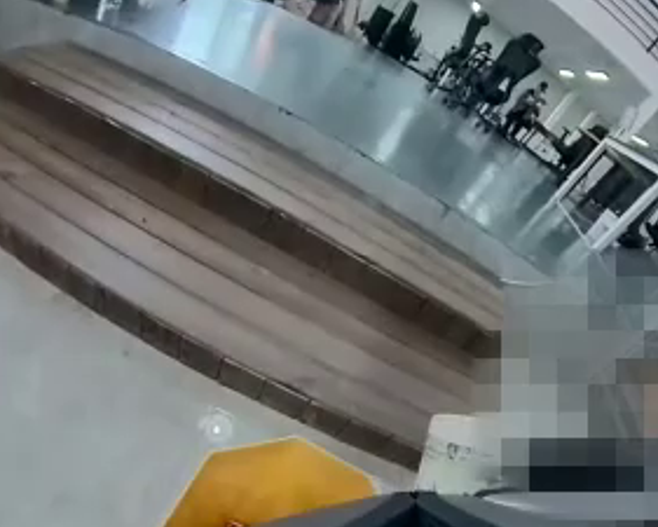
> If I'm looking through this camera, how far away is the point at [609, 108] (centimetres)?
Approximately 530.7 cm
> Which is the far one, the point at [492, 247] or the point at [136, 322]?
The point at [492, 247]
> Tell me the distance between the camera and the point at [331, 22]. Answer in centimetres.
Approximately 476.5 cm
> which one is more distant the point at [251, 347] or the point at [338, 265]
The point at [338, 265]
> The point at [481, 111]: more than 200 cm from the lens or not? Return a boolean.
True
